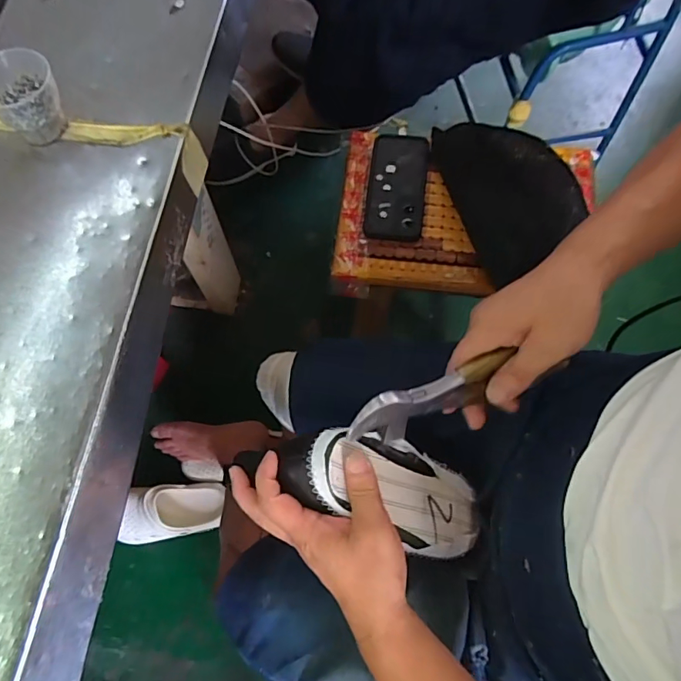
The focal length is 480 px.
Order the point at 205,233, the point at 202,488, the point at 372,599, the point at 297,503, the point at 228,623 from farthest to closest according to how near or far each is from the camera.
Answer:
the point at 202,488 → the point at 205,233 → the point at 228,623 → the point at 297,503 → the point at 372,599

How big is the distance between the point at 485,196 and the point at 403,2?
0.421 metres

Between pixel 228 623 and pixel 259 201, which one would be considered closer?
pixel 228 623

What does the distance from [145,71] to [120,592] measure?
94.1 cm

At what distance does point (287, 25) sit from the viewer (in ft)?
4.306

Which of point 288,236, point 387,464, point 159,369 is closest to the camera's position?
point 387,464

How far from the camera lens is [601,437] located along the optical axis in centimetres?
33.7

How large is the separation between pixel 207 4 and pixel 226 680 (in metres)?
1.080

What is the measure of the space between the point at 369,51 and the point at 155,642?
1203 millimetres

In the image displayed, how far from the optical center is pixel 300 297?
3.962 ft

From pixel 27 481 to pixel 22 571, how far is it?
6.3 cm

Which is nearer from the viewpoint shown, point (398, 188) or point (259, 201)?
point (398, 188)

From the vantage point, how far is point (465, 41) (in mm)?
878

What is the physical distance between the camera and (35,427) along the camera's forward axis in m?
0.350

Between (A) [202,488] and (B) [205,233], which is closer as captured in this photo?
(B) [205,233]

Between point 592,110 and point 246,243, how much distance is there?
1022mm

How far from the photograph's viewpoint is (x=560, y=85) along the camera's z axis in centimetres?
145.9

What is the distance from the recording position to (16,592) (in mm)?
307

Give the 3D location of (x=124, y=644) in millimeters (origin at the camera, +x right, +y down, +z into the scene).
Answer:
(-437, 615, 895)

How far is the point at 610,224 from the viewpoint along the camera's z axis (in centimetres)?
35.4

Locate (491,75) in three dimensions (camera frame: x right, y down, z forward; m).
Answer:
(0.385, -0.676, 1.330)

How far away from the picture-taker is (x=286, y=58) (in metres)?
1.322

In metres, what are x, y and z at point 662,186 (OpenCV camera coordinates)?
(0.214, -0.101, 0.346)
